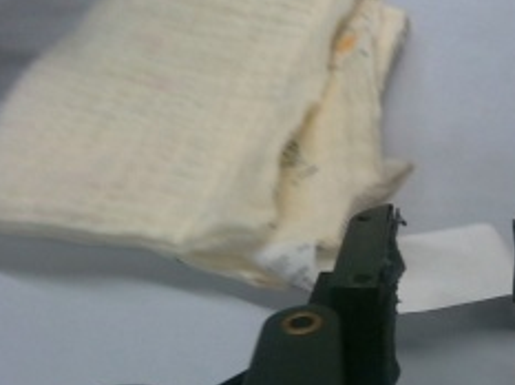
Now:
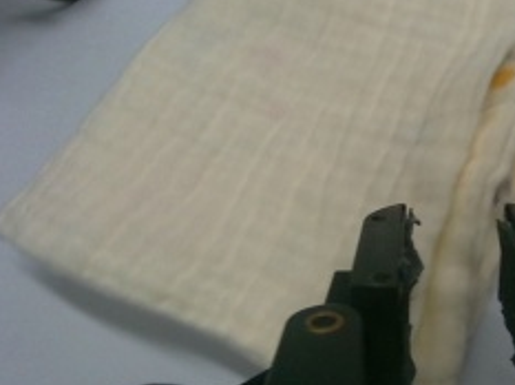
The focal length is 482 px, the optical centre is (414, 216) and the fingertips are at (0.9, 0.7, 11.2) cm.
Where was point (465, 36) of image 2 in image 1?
[314, 19]
